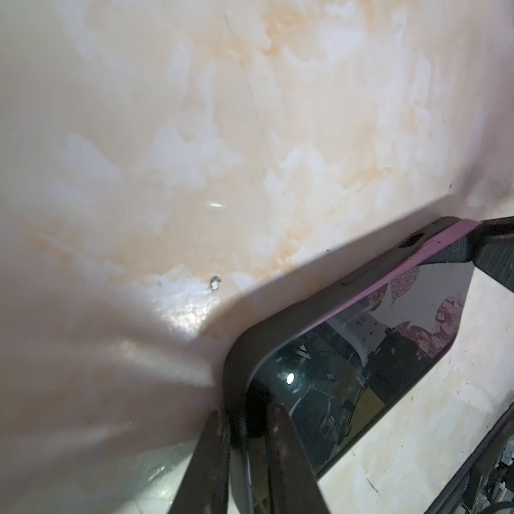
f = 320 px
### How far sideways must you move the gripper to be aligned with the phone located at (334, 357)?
right: 3.1 cm

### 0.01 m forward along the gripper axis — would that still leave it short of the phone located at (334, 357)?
yes

